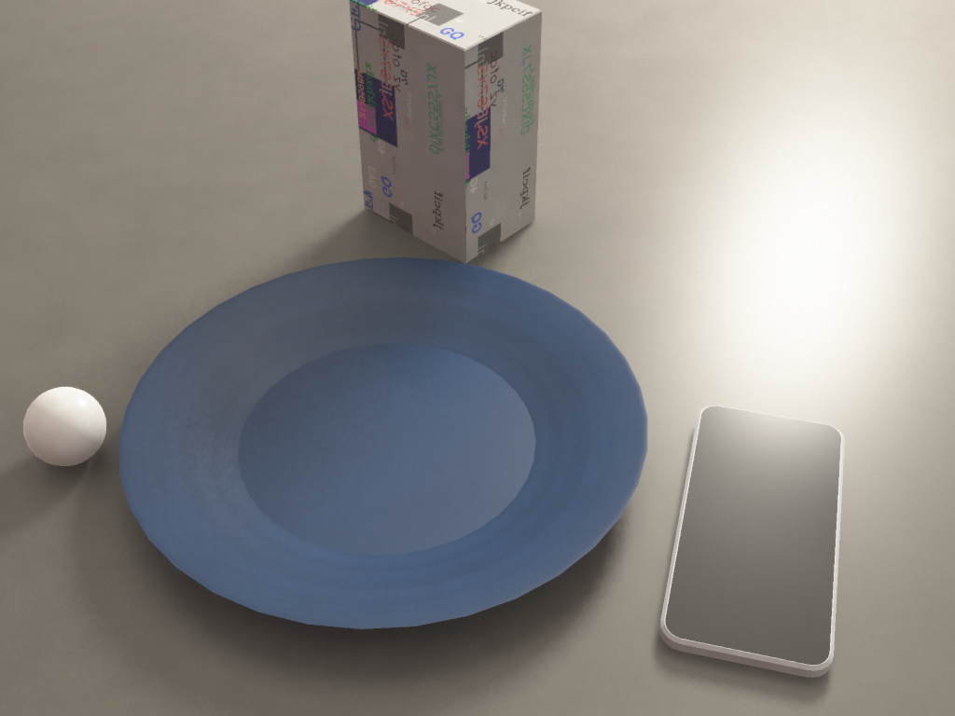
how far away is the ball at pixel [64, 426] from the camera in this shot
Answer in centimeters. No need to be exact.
61 cm

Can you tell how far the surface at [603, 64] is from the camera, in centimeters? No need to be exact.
95 cm

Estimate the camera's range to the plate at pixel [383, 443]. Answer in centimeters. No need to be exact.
64 cm

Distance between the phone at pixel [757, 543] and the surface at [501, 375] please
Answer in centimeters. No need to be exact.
17 cm

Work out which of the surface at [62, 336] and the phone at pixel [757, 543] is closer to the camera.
the phone at pixel [757, 543]

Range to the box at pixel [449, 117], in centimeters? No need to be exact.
70 cm

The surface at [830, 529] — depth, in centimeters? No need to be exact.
59 cm

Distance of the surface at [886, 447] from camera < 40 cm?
no

